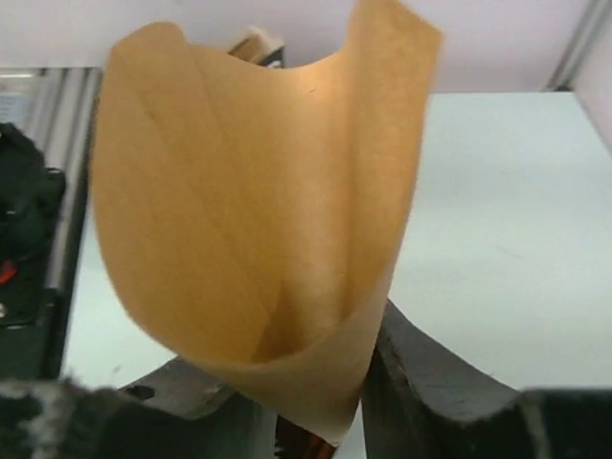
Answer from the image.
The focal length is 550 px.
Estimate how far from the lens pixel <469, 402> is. Looks like 2.7 in.
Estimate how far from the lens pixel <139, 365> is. Looks like 20.8 in.
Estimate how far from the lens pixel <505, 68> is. Looks like 33.2 in.
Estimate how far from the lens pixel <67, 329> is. Looks like 21.6 in.
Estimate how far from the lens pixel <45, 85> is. Looks like 29.8 in.
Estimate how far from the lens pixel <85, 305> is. Looks like 22.2 in.
